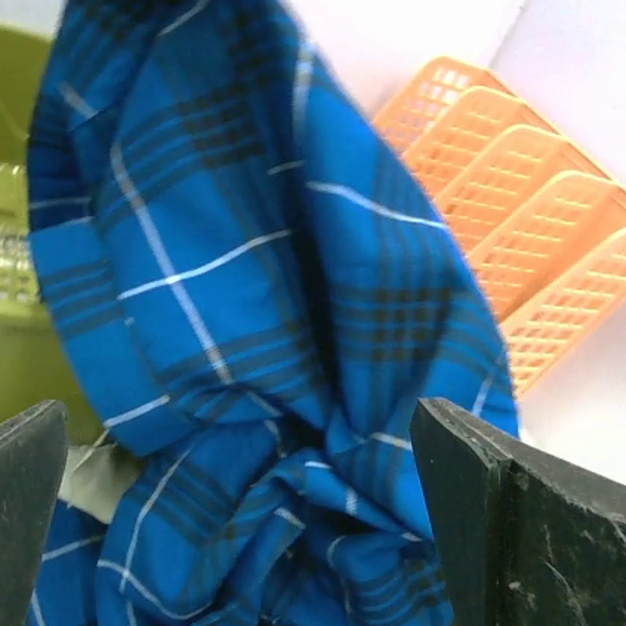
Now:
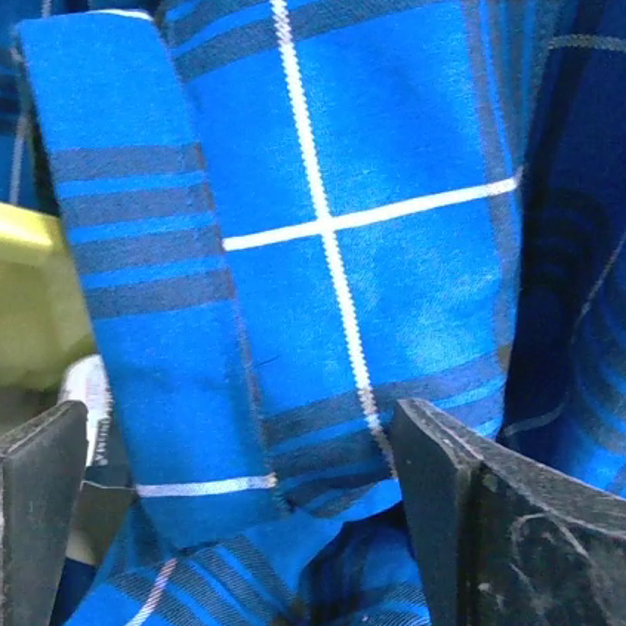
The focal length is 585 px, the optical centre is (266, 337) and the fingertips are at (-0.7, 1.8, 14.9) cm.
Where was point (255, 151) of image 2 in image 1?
[131, 254]
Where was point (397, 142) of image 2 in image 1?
[198, 236]
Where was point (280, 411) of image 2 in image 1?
[164, 367]
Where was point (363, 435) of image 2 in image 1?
[213, 372]
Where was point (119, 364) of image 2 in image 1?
[77, 361]
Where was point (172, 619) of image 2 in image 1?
[163, 518]
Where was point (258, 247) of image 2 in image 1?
[137, 294]
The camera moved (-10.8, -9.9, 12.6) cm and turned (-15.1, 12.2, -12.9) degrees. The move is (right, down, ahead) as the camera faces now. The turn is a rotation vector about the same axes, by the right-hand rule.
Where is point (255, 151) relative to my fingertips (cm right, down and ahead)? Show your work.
Same point in image 1: (131, 254)
Lens distortion: small
Corrected for the turn = (131, 254) rotated by (15.1, -12.2, 12.9) degrees = (18, 24)
Disparity in x = 18 - 255 = -237 px
Pixels from centre = 18 - 266 = -248 px
Depth = (focal length × move right - pixels from centre × move ahead) / disparity = (585 × (-10.8) - (-248) × 12.6) / (-237) = (-6318 - (-3124.8)) / (-237) = -3193.2 / (-237) = 13.5 cm
Right of the camera = (x - centre x) × depth / focal length = (255 - 266) × 13.5 / 585 = -0.3 cm
Down from the camera = (y - centre y) × depth / focal length = (151 - 337) × 13.5 / 585 = -4.3 cm
Offset = (right, down, depth) - fingertips = (-0.3, -4.3, 13.5) - (-0.7, 1.8, 14.9) = (0.4, -6.1, -1.4) cm
Would closing now pinch that exact spot? no
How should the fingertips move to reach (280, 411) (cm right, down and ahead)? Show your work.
Same point in image 1: (164, 367)
Lens distortion: small
Corrected for the turn = (164, 367) rotated by (15.1, -12.2, 12.9) degrees = (38, 167)
Disparity in y = 167 - 411 = -244 px
Pixels from centre = 167 - 337 = -170 px
Depth = (focal length × move down - pixels from centre × move ahead) / disparity = (585 × (-9.9) - (-170) × 12.6) / (-244) = (-5791.5 - (-2142)) / (-244) = -3649.5 / (-244) = 15.0 cm
Right of the camera = (x - centre x) × depth / focal length = (280 - 266) × 15.0 / 585 = 0.4 cm
Down from the camera = (y - centre y) × depth / focal length = (411 - 337) × 15.0 / 585 = 1.9 cm
Offset = (right, down, depth) - fingertips = (0.4, 1.9, 15.0) - (-0.7, 1.8, 14.9) = (1.1, 0.1, 0.1) cm
Would closing now pinch that exact spot? yes
